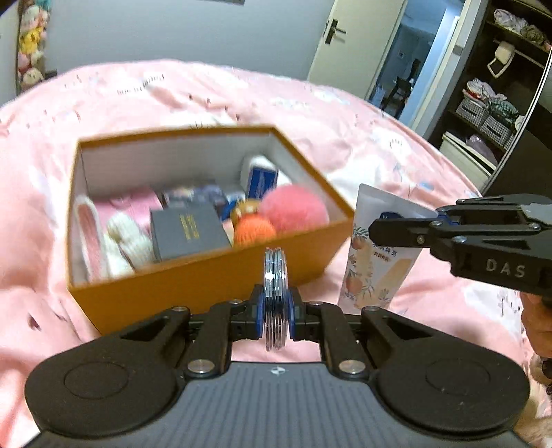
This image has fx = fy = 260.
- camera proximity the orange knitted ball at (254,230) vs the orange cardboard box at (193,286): the orange cardboard box
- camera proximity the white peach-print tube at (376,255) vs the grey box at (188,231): the white peach-print tube
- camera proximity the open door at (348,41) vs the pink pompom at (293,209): the pink pompom
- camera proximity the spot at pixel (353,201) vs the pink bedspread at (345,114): the spot at pixel (353,201)
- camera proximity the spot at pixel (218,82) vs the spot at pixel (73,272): the spot at pixel (73,272)
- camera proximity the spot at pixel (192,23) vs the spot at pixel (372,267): the spot at pixel (372,267)
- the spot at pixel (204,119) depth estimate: 54.3 cm
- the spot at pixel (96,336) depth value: 19.8 cm
